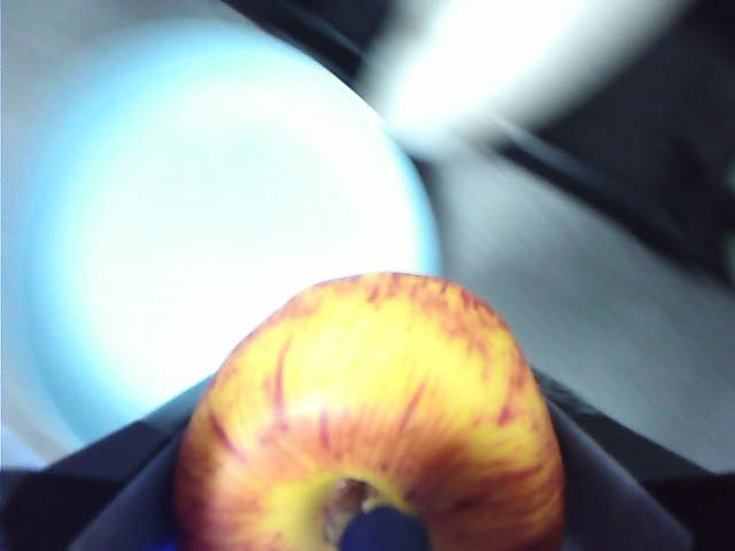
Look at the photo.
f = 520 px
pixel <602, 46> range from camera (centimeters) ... 23.3
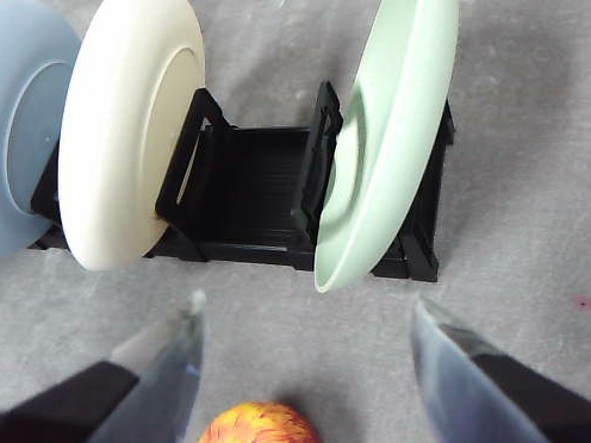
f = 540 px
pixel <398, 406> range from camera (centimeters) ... 32.2
